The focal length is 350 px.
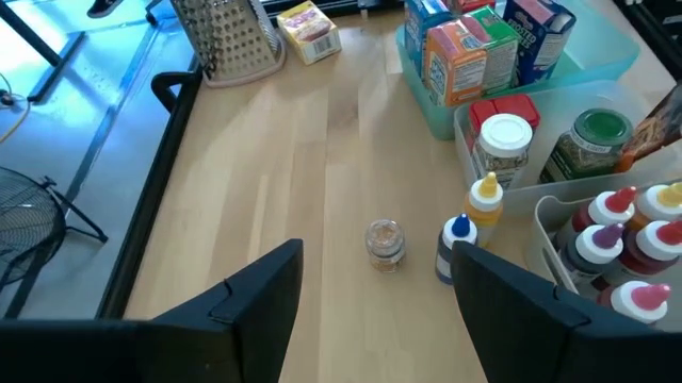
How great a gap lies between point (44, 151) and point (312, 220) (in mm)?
2343

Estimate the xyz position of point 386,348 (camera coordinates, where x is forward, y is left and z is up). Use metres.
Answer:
(0.337, -0.041, -0.151)

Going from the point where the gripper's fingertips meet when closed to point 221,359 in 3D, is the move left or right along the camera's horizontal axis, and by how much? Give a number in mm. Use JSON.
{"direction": "left", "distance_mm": 29}

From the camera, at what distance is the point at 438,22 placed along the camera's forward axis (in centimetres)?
40.8

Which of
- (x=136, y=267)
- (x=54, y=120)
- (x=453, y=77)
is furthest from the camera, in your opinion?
(x=54, y=120)

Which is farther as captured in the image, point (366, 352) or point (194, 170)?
point (194, 170)

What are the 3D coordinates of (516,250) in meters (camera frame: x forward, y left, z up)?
(0.368, -0.185, -0.060)

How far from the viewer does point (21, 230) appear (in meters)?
1.363

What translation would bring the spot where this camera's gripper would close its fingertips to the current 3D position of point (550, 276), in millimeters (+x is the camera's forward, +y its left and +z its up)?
(193, -173, -53)

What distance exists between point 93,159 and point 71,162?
5.07 inches

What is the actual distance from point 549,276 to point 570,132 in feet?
0.444

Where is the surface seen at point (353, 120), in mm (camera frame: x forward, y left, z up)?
(512, -14, 110)

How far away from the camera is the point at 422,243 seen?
39.0 centimetres

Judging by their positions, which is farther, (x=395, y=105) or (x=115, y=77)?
(x=115, y=77)

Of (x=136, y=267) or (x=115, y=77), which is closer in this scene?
(x=136, y=267)

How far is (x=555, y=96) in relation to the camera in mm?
403

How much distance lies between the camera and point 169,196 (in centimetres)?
49.0

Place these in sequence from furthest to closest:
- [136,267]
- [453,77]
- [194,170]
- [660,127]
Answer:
[194,170], [136,267], [453,77], [660,127]

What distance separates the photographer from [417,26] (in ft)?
1.416

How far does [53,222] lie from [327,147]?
151.8 centimetres

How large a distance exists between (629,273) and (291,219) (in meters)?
0.342

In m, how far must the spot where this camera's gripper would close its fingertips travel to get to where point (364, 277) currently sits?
0.280

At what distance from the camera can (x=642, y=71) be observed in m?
0.468

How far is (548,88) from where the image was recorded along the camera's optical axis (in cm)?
39.7

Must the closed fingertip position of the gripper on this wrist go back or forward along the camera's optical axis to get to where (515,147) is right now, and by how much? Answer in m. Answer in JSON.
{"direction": "forward", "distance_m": 0.199}

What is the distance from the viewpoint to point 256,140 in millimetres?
522

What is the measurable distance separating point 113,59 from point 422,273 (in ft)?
9.682
